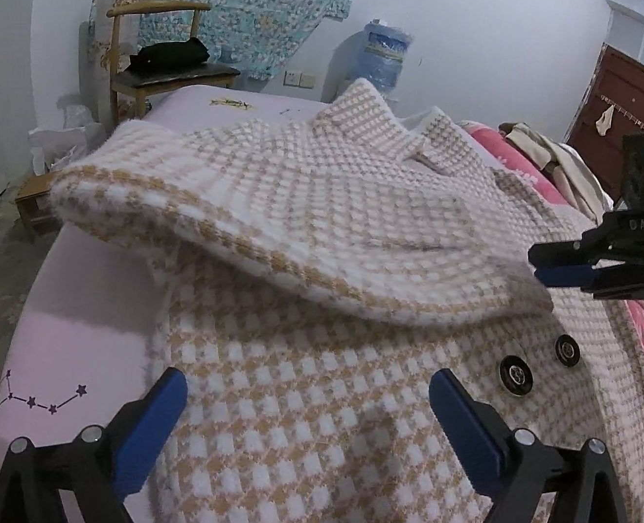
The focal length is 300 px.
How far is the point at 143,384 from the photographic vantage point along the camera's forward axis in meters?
0.101

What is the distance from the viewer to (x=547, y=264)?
15.5 cm

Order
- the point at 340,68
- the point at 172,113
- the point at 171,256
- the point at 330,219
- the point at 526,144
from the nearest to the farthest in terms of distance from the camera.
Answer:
the point at 171,256 < the point at 330,219 < the point at 172,113 < the point at 526,144 < the point at 340,68

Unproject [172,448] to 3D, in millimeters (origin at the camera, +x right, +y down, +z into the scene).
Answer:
(-52, 65, 81)

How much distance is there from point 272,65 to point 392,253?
1.545 m

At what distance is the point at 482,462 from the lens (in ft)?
0.196

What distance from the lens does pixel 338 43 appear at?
131.4 centimetres

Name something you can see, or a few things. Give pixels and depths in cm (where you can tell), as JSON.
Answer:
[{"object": "tan-and-white houndstooth coat", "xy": [304, 450], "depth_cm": 9.7}, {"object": "lilac bed", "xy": [75, 332], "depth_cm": 10.6}, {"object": "pink floral quilt", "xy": [524, 171], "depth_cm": 45.9}, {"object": "wooden chair", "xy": [115, 49]}, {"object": "water dispenser", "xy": [382, 59]}]

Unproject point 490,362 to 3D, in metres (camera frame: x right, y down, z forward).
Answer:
(0.099, 0.056, 0.148)

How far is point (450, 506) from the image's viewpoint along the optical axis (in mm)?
87

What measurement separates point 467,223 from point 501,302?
7.3 cm

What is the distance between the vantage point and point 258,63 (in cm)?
127.5

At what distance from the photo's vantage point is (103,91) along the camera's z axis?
3.241 ft

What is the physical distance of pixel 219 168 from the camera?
0.198 metres

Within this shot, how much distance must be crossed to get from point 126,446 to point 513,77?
2367 millimetres

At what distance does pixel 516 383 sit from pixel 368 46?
1603mm

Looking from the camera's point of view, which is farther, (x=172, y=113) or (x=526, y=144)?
(x=526, y=144)

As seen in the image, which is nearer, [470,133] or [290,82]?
[470,133]
